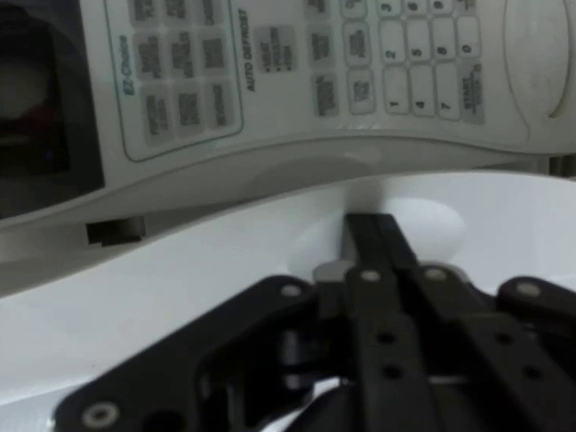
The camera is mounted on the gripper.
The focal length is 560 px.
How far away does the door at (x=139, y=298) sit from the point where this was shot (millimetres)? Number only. 166
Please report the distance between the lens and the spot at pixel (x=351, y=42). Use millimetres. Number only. 222
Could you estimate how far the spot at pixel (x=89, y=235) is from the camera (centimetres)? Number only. 22.0
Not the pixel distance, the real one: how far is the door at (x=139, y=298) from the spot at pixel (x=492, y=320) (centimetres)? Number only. 10.1
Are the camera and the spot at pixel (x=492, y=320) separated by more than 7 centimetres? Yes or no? yes
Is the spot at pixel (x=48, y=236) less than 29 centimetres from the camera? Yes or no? yes
